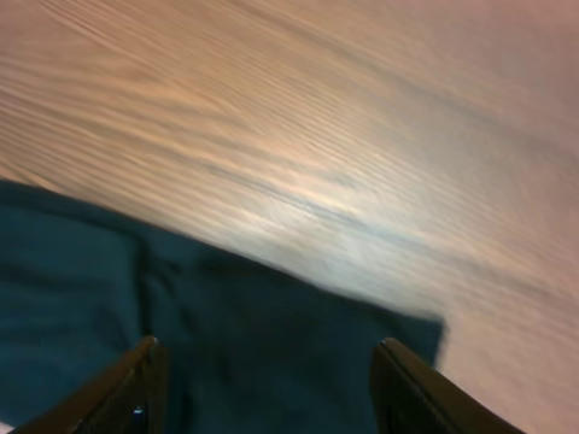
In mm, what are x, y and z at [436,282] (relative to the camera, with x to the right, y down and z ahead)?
(107, 48, 293)

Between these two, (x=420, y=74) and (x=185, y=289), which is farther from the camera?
(x=420, y=74)

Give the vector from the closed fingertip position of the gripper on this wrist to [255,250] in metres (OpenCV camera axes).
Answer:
(-0.021, -0.009, 0.204)

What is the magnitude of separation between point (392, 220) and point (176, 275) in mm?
170

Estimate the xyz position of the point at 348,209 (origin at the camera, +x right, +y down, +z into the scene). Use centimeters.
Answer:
(4.4, -0.6, 30.2)

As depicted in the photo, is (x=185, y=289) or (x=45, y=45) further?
(x=45, y=45)

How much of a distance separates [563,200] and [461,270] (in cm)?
9.3

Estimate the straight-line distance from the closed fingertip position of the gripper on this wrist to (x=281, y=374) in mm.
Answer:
206

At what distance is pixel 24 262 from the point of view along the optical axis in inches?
11.80

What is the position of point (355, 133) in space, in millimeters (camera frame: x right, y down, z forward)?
(51, -66, 311)

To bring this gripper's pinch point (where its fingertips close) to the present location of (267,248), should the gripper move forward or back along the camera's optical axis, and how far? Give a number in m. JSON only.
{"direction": "forward", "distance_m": 0.204}

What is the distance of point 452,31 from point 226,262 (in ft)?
0.850

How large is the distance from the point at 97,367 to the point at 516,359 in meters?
0.307

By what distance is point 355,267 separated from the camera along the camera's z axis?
29.6 centimetres

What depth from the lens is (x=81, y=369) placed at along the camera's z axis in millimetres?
287

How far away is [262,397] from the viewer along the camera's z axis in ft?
0.927

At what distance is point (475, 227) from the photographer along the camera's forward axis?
0.980ft

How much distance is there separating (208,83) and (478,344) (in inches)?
11.30

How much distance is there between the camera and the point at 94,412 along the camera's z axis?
0.192ft

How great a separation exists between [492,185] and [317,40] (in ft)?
0.587

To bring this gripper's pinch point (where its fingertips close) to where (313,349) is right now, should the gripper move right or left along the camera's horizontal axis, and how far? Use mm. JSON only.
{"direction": "right", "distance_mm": 23}

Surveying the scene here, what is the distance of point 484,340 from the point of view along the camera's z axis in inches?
11.30

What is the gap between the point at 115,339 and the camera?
0.290 m

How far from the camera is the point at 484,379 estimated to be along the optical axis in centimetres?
28.3
